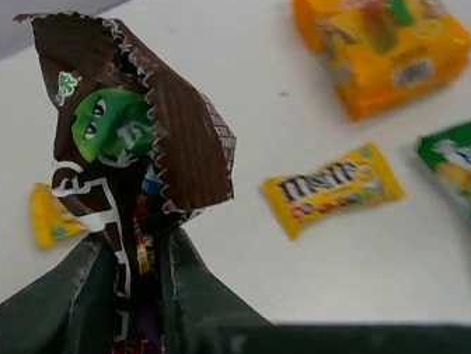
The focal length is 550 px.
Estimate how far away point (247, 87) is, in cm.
62.1
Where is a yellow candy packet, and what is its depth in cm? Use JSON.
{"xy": [358, 179], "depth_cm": 53.9}
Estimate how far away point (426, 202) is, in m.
0.546
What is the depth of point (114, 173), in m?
0.119
